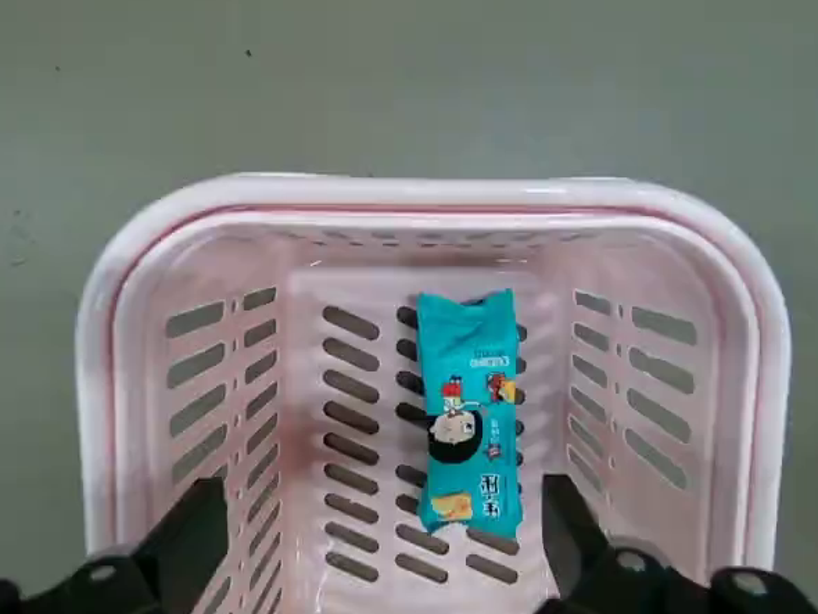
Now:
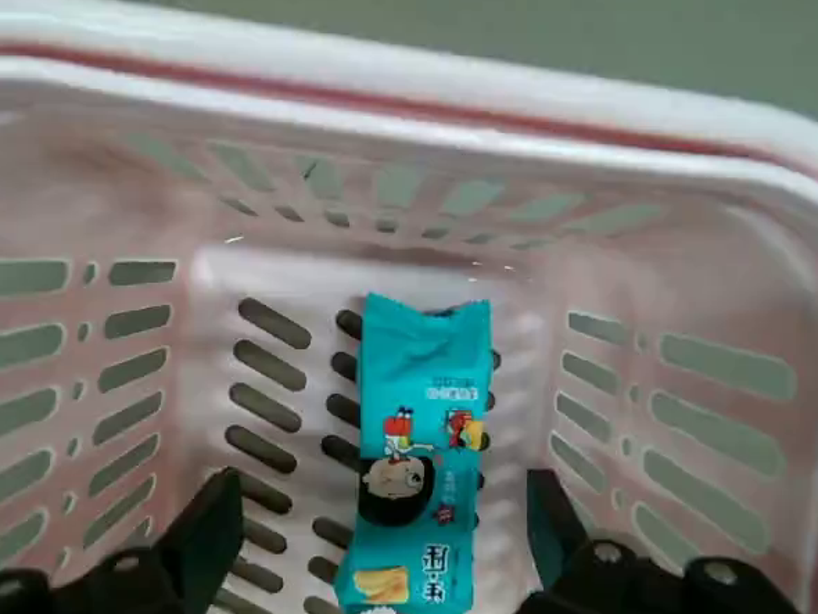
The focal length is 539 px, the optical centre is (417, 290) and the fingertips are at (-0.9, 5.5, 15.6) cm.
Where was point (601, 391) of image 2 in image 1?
[599, 350]
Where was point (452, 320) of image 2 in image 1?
[484, 307]
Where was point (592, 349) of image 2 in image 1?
[591, 319]
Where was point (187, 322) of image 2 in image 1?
[288, 329]
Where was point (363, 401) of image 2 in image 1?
[424, 374]
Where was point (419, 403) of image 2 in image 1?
[465, 371]
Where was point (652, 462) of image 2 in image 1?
[632, 396]
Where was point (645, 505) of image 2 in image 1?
[630, 427]
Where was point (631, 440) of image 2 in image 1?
[619, 383]
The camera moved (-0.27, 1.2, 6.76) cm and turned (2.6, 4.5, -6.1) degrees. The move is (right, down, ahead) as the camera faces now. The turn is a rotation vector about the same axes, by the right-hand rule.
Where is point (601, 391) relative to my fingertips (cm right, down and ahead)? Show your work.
In image 1: (599, 350)
Lens distortion: small
Corrected for the turn = (599, 350) rotated by (-2.6, -4.5, 6.1) degrees = (546, 390)
Parallax in x = 546 − 601 = -55 px
Pixels from centre = 546 − 417 = 129 px
Depth = (focal length × move right − pixels from centre × move ahead) ÷ parallax = (539 × (-0.27) − 129 × 6.76) ÷ (-55) = (-145.53 − 872.04) ÷ (-55) = -1017.57 ÷ (-55) = 18.5 cm
Right of the camera = (x − centre x) × depth ÷ focal length = (601 − 417) × 18.5 ÷ 539 = 6.3 cm
Down from the camera = (y − centre y) × depth ÷ focal length = (391 − 290) × 18.5 ÷ 539 = 3.5 cm
From the fingertips = (right, down, depth) − fingertips = (6.3, 3.5, 18.5) − (-0.9, 5.5, 15.6) = (7.2, -2.0, 2.9) cm
Between the fingers? no
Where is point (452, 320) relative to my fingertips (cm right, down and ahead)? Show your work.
In image 1: (484, 307)
Lens distortion: small
Corrected for the turn = (484, 307) rotated by (-2.6, -4.5, 6.1) degrees = (438, 336)
Parallax in y = 336 − 320 = 16 px
Pixels from centre = 336 − 290 = 46 px
Depth = (focal length × move down − pixels from centre × move ahead) ÷ parallax = (539 × 1.2 − 46 × 6.76) ÷ 16 = (646.8 − 310.96) ÷ 16 = 335.84 ÷ 16 = 21.0 cm
Right of the camera = (x − centre x) × depth ÷ focal length = (452 − 417) × 21.0 ÷ 539 = 1.4 cm
Down from the camera = (y − centre y) × depth ÷ focal length = (320 − 290) × 21.0 ÷ 539 = 1.2 cm
From the fingertips = (right, down, depth) − fingertips = (1.4, 1.2, 21.0) − (-0.9, 5.5, 15.6) = (2.3, -4.3, 5.4) cm
Between the fingers? no
